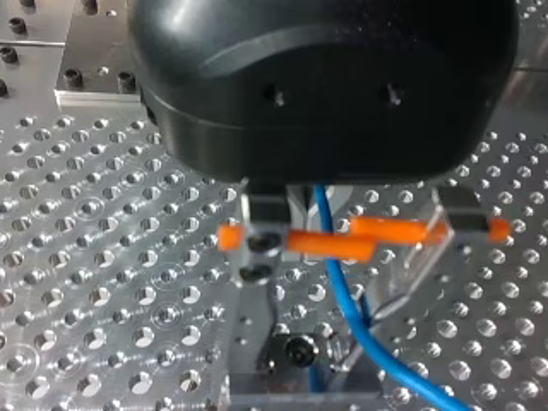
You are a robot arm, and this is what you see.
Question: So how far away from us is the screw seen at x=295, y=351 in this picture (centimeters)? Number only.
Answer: 9.8

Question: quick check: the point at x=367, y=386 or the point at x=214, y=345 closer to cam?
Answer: point at x=367, y=386

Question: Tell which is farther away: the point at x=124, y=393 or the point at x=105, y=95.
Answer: point at x=105, y=95

